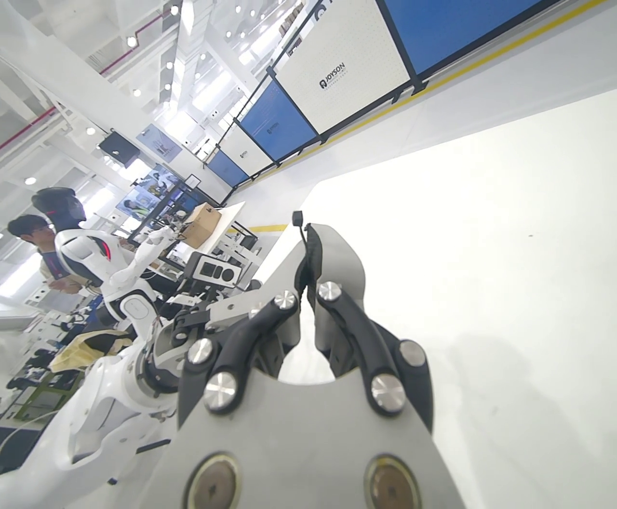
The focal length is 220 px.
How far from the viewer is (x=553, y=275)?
0.205 meters

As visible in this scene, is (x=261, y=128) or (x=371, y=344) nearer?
(x=371, y=344)

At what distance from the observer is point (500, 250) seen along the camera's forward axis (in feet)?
0.809

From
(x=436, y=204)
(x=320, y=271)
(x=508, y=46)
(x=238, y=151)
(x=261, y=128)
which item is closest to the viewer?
(x=320, y=271)

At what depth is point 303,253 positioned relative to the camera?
0.378 feet

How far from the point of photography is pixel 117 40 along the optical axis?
3505 mm

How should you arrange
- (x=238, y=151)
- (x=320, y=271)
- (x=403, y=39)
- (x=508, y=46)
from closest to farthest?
(x=320, y=271)
(x=508, y=46)
(x=403, y=39)
(x=238, y=151)

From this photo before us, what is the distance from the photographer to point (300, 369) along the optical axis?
339 mm

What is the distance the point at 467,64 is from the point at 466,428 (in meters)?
2.543

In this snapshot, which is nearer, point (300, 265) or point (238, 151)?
point (300, 265)

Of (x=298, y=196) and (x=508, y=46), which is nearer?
(x=508, y=46)

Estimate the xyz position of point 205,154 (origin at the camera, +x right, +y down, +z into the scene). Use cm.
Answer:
(-257.6, -186.5, 468.6)

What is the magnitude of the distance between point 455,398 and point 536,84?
1.860 metres

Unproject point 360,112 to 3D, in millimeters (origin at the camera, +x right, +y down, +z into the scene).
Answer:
(450, -1530, 2581)

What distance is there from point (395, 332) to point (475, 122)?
1691 millimetres

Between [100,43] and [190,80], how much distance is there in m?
1.513

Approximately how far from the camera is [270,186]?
141.88 inches

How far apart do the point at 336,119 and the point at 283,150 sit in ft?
3.922

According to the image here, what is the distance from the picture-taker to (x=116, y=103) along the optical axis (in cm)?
320.6

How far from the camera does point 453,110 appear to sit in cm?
161.2

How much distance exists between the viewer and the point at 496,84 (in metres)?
1.465

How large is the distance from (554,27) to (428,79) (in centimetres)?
87.1

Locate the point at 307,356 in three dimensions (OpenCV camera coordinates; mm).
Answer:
(-25, 189, 342)
